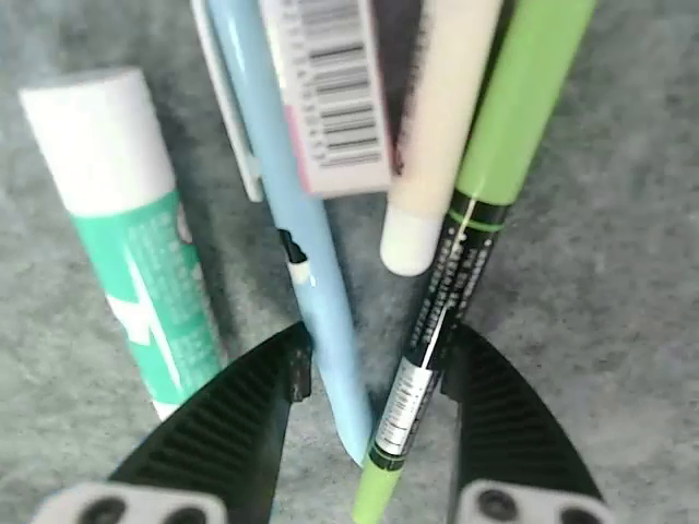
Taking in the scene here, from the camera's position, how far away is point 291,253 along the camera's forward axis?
11.1 cm

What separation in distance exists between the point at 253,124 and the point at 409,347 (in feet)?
0.20

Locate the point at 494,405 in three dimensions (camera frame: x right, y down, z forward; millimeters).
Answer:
(26, 28, 97)

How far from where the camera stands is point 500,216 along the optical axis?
99mm

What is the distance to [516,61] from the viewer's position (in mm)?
84

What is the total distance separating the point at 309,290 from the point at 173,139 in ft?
0.15

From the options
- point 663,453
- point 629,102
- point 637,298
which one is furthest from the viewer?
point 663,453

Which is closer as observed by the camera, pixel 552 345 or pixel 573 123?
pixel 573 123

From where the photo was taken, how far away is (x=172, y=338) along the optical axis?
0.369 feet

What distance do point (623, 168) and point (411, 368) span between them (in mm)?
65

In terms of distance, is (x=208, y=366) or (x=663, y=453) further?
(x=663, y=453)

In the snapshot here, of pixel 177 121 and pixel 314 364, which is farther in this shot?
pixel 314 364

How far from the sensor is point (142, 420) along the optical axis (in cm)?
14.5

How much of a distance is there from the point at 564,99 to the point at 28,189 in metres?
0.12

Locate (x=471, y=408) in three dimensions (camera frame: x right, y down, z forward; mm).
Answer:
(22, 29, 97)

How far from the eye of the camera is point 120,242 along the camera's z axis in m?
0.10

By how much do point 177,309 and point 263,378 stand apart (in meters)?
0.03

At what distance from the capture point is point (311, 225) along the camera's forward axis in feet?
0.35

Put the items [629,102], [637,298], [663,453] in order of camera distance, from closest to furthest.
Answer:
1. [629,102]
2. [637,298]
3. [663,453]

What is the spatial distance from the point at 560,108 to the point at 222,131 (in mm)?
71

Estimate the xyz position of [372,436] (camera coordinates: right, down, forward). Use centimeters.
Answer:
(0.4, 4.9, 14.0)

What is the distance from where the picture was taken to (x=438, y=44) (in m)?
0.08

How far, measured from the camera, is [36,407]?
0.14 metres
